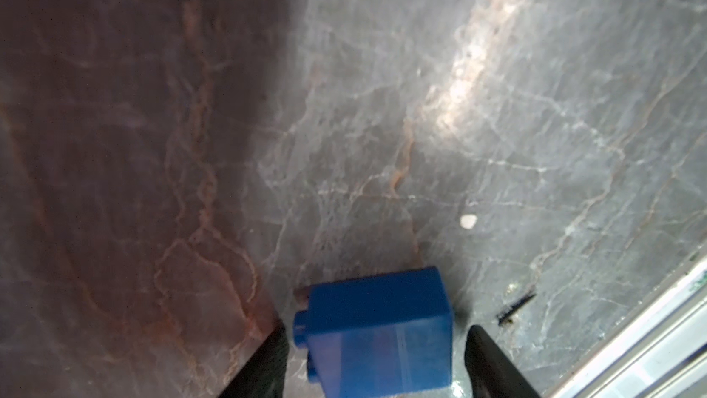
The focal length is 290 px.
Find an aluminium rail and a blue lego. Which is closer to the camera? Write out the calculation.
Aluminium rail: at (679, 302), depth ≈ 10.2 cm
Blue lego: at (376, 337), depth ≈ 7.4 cm
Comparison: 7.4 < 10.2
Answer: blue lego
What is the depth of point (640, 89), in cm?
6.6
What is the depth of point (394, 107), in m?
0.064
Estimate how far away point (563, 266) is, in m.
0.090
